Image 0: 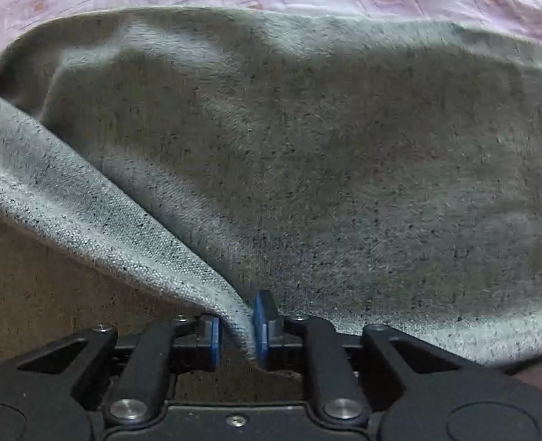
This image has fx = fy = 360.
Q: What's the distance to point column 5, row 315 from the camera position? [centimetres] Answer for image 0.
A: 15.1cm
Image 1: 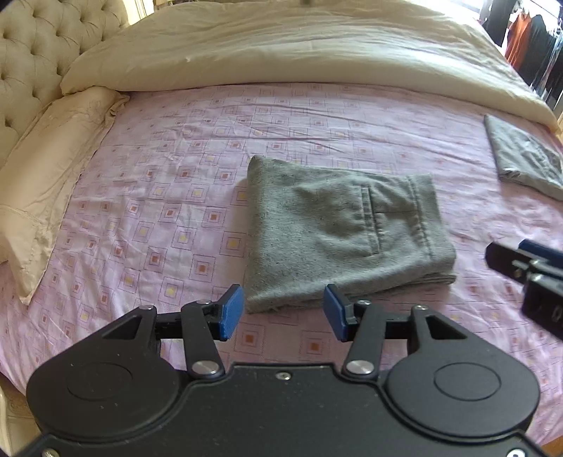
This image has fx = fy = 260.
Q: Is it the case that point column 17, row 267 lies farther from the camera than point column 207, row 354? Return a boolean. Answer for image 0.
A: true
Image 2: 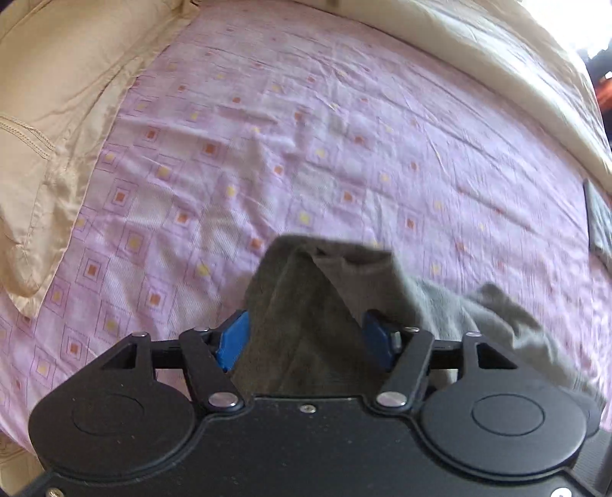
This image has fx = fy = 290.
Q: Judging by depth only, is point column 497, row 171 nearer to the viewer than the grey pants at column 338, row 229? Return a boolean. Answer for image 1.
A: false
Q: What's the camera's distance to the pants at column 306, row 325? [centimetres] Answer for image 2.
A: 24.8cm
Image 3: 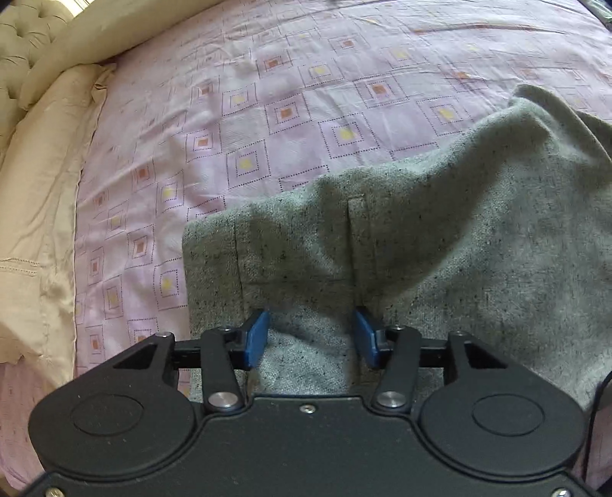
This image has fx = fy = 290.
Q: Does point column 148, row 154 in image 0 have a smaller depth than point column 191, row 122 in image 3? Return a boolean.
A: true
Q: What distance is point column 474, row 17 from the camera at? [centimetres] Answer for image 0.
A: 17.3cm
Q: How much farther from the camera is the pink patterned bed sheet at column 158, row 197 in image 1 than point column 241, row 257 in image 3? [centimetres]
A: 28.7cm
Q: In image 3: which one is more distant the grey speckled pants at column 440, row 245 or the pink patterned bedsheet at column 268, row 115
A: the pink patterned bedsheet
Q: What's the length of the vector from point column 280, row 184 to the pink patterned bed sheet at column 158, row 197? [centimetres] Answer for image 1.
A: 22.9cm
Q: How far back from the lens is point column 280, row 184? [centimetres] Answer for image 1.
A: 38.6cm
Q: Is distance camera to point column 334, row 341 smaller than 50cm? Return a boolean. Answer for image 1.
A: true
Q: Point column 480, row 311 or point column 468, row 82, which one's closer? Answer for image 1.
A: point column 480, row 311
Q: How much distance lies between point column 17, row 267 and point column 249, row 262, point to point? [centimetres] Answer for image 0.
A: 12.2cm
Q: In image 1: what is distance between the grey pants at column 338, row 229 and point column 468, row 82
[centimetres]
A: 67.6cm
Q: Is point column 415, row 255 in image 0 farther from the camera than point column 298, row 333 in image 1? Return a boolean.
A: false
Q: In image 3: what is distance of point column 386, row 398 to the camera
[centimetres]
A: 6.1cm
